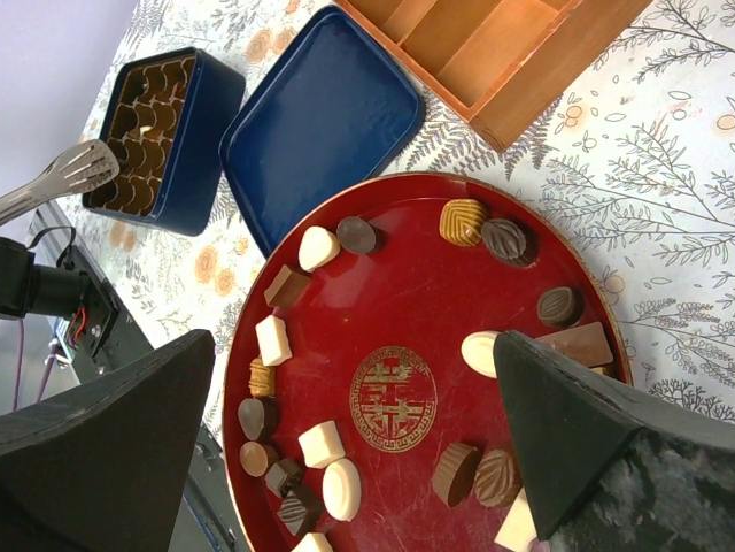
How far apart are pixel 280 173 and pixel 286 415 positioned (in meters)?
0.216

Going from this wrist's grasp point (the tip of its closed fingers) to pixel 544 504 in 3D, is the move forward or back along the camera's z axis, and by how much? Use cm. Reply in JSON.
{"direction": "back", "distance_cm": 3.8}

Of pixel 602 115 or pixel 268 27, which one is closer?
pixel 602 115

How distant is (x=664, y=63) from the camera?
27.8 cm

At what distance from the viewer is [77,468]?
76 mm

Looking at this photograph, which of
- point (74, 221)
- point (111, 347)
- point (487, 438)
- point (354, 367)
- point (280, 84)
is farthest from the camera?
point (74, 221)

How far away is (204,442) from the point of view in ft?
1.465

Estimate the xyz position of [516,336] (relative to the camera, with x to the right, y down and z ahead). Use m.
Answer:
(0.040, 0.016, 0.136)

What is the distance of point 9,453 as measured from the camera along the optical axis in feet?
0.202

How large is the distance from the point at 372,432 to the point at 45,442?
0.285 metres

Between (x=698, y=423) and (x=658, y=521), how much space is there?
1.9cm

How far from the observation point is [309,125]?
0.447 metres

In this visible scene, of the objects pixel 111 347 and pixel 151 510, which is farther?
pixel 111 347

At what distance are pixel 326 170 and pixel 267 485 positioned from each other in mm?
259

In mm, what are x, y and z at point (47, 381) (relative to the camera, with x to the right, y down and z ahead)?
(-446, 147, 675)

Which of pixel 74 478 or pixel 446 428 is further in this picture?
pixel 446 428

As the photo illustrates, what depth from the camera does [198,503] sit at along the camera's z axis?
0.434 m

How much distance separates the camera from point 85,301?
2.061 ft

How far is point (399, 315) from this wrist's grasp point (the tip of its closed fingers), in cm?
19.6

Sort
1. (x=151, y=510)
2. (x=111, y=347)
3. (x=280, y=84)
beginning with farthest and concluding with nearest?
(x=111, y=347)
(x=280, y=84)
(x=151, y=510)

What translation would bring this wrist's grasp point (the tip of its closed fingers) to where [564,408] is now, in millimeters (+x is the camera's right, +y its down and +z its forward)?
(44, 7, -48)

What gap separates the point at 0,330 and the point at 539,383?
38.95 inches

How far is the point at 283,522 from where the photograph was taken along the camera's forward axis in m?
0.365

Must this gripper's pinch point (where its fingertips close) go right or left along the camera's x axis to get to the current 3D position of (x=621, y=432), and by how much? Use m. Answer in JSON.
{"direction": "right", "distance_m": 0.045}

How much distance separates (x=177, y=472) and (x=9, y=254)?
1.870 ft

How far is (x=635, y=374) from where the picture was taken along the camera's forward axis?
0.255 meters

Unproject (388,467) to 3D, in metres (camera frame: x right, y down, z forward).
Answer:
(0.014, 0.125, 0.324)
